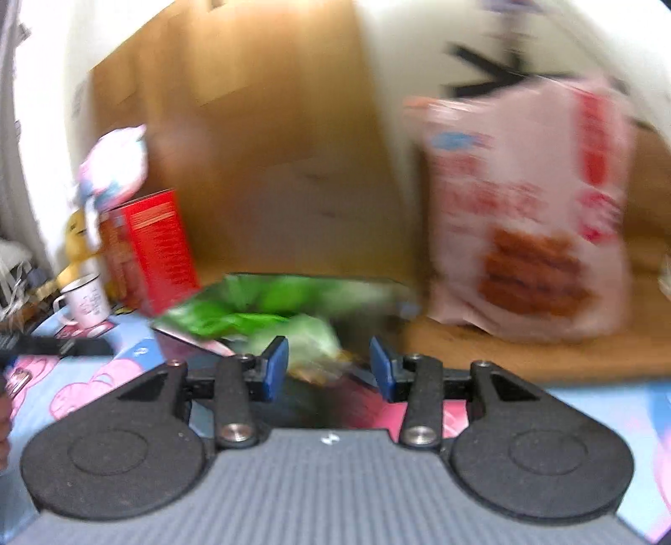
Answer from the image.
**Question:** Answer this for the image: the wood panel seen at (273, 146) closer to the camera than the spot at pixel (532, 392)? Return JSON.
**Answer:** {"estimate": false}

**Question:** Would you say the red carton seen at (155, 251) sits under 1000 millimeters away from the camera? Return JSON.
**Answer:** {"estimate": true}

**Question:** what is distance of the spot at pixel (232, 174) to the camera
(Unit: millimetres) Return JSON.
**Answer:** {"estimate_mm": 428}

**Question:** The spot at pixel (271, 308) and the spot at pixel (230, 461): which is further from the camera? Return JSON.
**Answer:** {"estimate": "spot at pixel (271, 308)"}

